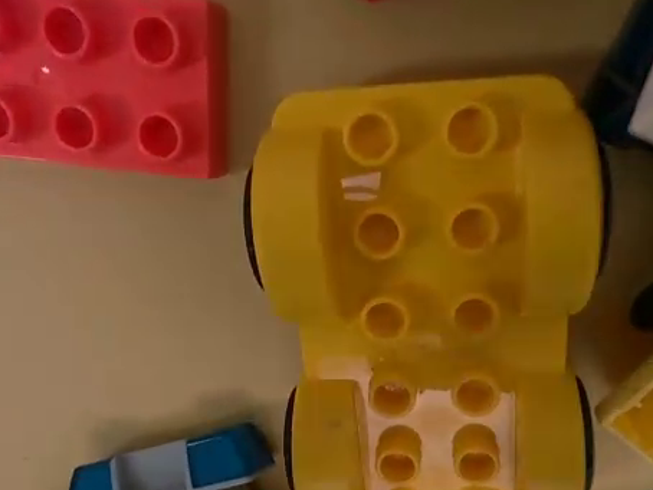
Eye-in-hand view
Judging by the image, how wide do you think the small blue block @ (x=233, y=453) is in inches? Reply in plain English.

The width across the small blue block @ (x=233, y=453) works out to 0.5 inches.

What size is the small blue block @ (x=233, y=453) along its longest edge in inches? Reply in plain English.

At its longest, the small blue block @ (x=233, y=453) measures roughly 0.7 inches.

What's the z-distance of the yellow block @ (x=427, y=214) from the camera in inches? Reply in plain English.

The yellow block @ (x=427, y=214) appears at a camera distance of 3.9 inches.

